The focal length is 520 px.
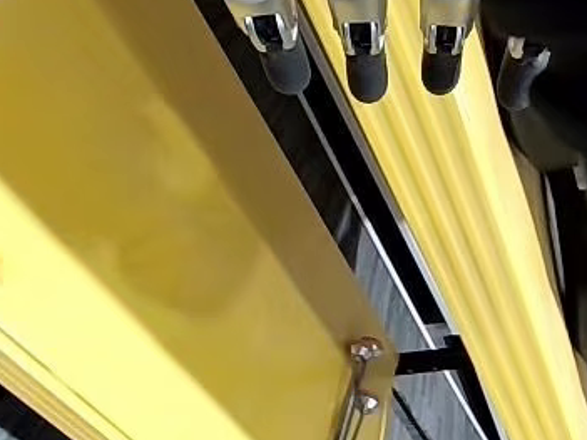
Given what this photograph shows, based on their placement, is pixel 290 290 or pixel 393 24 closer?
pixel 393 24

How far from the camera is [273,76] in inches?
6.64

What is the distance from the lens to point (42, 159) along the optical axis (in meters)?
0.469

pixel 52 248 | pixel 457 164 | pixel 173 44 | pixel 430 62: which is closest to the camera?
pixel 430 62

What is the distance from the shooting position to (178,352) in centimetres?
55.1

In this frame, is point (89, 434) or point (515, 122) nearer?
point (515, 122)

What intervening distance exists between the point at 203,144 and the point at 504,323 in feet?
1.459

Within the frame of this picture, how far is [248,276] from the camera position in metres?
0.666

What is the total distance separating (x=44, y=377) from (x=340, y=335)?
47.0 cm

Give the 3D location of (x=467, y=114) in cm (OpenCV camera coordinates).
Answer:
(7.6, -4.6, 21.9)

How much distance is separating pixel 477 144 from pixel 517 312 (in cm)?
11.3

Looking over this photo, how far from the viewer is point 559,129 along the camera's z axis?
0.058 meters

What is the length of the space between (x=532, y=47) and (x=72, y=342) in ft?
1.417

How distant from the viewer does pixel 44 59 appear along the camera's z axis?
488 mm

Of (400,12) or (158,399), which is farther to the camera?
(158,399)

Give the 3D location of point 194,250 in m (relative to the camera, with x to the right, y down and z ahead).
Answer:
(-0.103, 0.032, 0.598)

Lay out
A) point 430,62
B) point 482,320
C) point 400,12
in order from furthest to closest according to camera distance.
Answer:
point 482,320
point 400,12
point 430,62

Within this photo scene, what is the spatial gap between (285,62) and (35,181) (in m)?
0.361

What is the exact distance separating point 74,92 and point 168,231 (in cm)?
15.4

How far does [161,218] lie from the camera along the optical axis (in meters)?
0.567

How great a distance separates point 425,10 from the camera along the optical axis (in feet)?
0.468

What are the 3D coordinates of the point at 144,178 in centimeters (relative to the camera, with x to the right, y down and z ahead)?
(-14.5, -4.3, 56.0)

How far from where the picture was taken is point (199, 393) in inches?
22.16
